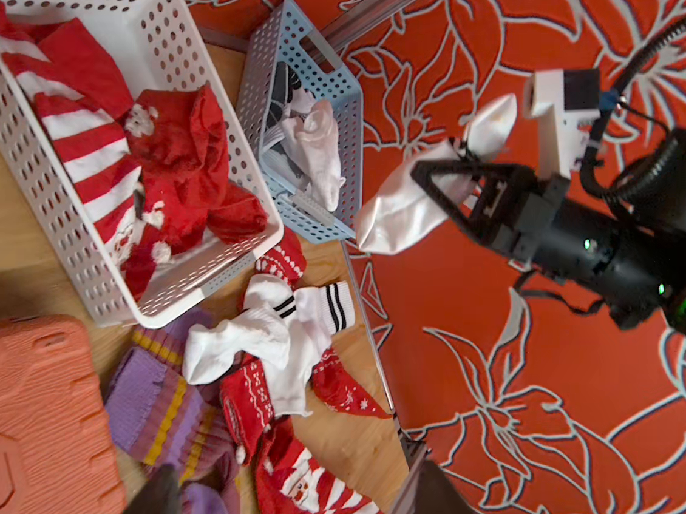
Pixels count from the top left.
* **the striped Santa sock near (302, 496) fingertip range (m):** 0.42
